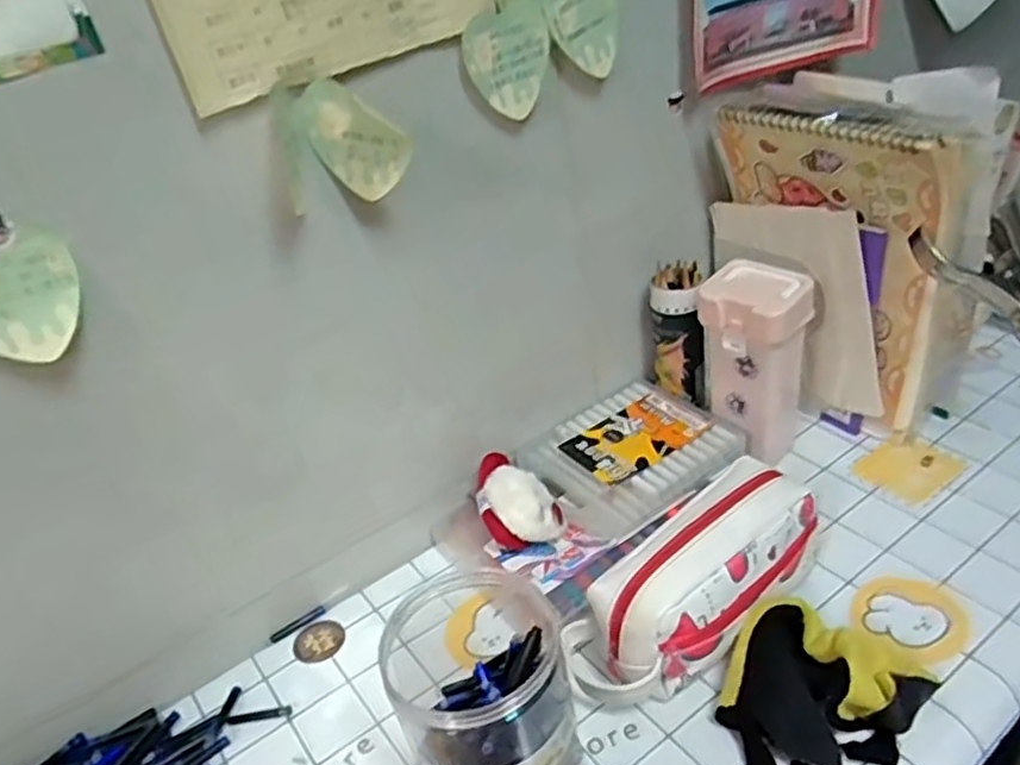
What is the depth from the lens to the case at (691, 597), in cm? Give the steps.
Opposite edges: (574, 690), (811, 489)
Physical size across the line of sight: about 22.6 cm
Size in pixels = sqrt((811 - 574)^2 + (690 - 489)^2) = 311 px
Focal length: about 770 px
Depth = focal length * physical size / size in pixels = 770 * 22.6 / 311 = 56.0 cm
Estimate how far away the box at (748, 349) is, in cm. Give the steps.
Opposite edges: (785, 268), (755, 458)
Physical size across the line of sight: about 17.1 cm
Size in pixels = sqrt((785 - 755)^2 + (458 - 268)^2) = 192 px
Depth = focal length * physical size / size in pixels = 770 * 17.1 / 192 = 68.6 cm
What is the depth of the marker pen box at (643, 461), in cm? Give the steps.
Opposite edges: (571, 524), (720, 418)
Physical size across the line of sight: about 16.7 cm
Size in pixels = sqrt((720 - 571)^2 + (524 - 418)^2) = 183 px
Depth = focal length * physical size / size in pixels = 770 * 16.7 / 183 = 70.3 cm
